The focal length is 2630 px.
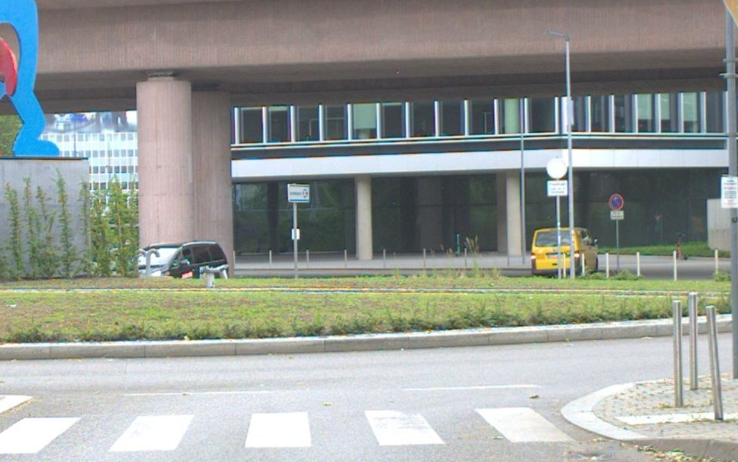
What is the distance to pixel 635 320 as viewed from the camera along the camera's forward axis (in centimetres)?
3895

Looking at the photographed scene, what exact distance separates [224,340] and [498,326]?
4268mm

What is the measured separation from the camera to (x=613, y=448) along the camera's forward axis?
63.5ft

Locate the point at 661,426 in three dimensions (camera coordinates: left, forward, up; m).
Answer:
(-2.34, 21.14, -1.55)

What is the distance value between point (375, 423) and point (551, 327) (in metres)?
15.2

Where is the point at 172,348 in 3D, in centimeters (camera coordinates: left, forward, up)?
(253, 3386, -150)

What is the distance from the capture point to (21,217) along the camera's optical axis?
49398 millimetres

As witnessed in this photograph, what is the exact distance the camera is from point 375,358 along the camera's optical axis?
1320 inches

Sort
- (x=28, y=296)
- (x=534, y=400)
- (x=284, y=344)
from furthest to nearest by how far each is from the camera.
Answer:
(x=28, y=296), (x=284, y=344), (x=534, y=400)

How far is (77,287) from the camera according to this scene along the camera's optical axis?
4584cm

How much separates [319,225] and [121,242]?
27.1m

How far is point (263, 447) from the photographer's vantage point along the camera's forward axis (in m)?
19.4

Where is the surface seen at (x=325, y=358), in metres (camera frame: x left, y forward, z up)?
(0.56, 33.76, -1.62)

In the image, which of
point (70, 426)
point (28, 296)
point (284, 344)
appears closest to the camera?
point (70, 426)

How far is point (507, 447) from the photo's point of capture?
63.4 ft

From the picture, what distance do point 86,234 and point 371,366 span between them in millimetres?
19156

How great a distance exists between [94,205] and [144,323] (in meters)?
14.2

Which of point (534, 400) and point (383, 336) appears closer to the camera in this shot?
point (534, 400)

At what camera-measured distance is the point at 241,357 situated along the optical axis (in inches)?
1337

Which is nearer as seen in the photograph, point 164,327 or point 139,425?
point 139,425

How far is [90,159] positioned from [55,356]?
17.8 m

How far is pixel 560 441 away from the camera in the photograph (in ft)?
65.8

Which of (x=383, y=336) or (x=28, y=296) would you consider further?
(x=28, y=296)
